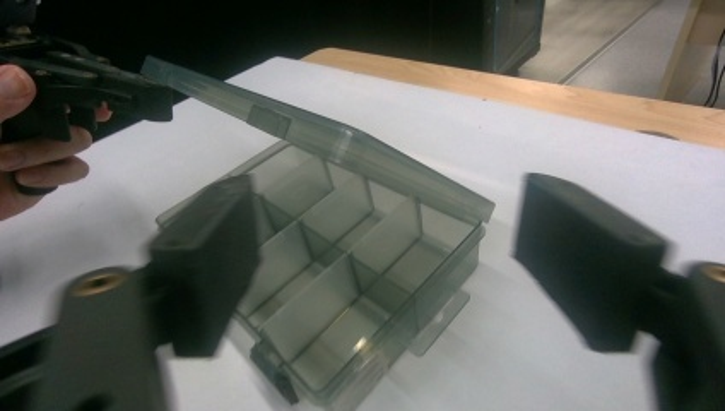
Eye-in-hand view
> How far is the spot at <575, 286> from where the picture was taken in m? Number only.
0.082
> Check whether the distance from the camera to the spot at <320, 204> exceeds 0.3 m. Return a boolean.
False
> In this photo, does the spot at <335, 95> lie less than 1 m from the point the shot was taken from? Return a boolean.
True
